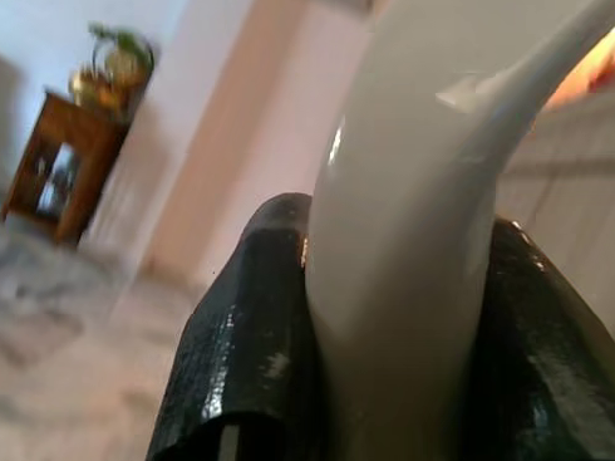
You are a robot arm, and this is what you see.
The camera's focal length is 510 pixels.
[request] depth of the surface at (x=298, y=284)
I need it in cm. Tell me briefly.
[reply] The depth of the surface at (x=298, y=284) is 6.4 cm.
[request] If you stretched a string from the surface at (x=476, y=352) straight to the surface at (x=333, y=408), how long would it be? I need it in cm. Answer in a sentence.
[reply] The segment joining the surface at (x=476, y=352) and the surface at (x=333, y=408) has a length of 1.9 cm.
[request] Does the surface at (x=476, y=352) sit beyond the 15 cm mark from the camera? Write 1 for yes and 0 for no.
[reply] 0
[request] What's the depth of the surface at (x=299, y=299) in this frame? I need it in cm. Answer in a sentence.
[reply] Looking through the camera, the surface at (x=299, y=299) is about 6.2 cm away.
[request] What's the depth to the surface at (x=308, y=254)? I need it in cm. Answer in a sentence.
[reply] The distance between the lens and the surface at (x=308, y=254) is 6.3 cm.
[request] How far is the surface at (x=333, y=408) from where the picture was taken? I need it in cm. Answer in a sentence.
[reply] The camera is separated from the surface at (x=333, y=408) by 6.3 cm.
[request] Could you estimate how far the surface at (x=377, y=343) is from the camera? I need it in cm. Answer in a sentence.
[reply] From the look of it, the surface at (x=377, y=343) is 5.9 cm from the camera.
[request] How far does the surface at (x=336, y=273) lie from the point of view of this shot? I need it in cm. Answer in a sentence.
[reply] The camera sees the surface at (x=336, y=273) at a depth of 5.8 cm.
